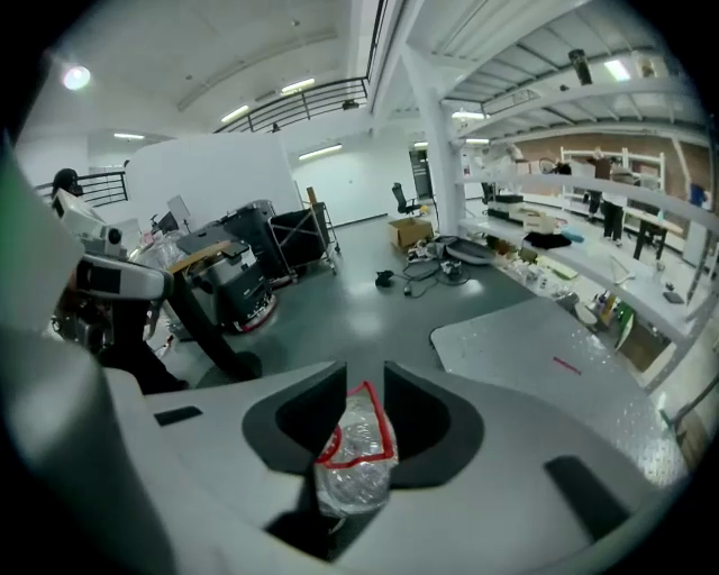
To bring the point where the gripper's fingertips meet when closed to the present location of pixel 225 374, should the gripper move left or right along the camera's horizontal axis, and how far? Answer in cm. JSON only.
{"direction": "left", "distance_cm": 90.0}

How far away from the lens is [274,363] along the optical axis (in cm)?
93.4

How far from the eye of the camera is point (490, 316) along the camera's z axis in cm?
61.2

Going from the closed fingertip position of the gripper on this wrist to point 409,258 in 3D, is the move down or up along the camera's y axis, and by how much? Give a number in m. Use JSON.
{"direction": "up", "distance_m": 0.281}

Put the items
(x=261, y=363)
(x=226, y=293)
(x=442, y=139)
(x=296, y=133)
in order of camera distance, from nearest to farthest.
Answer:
(x=261, y=363) < (x=226, y=293) < (x=442, y=139) < (x=296, y=133)

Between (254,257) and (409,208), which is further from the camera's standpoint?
(409,208)

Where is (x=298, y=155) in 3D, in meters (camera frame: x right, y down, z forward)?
(-1.882, -3.824, 4.283)

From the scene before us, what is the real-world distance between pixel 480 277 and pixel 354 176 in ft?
16.044

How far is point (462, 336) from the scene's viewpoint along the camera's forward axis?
57.4cm

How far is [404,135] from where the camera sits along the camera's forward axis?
13.724ft

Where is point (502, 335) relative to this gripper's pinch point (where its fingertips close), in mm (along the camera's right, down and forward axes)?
(545, 152, 405)

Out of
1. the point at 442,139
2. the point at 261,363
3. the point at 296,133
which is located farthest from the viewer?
the point at 296,133

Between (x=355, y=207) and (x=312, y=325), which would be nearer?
(x=312, y=325)

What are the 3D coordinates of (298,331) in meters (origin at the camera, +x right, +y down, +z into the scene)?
(-0.451, 0.370, 1.163)

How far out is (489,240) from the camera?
1.495m

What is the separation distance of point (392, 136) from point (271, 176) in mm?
4195

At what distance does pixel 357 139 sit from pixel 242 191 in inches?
158.70

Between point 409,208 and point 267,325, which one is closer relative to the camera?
point 267,325

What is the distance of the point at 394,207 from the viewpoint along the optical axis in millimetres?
5177

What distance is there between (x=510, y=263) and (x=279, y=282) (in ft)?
8.321

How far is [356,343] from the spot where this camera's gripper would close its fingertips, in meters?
0.896

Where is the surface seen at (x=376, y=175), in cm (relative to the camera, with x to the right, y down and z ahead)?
(51.5, -325.4, 471.4)

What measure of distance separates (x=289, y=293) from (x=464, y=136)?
7.614 feet

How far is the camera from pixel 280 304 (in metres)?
1.590

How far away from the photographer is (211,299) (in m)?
1.122

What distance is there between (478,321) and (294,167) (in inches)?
230.72

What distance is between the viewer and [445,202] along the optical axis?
61.95 inches
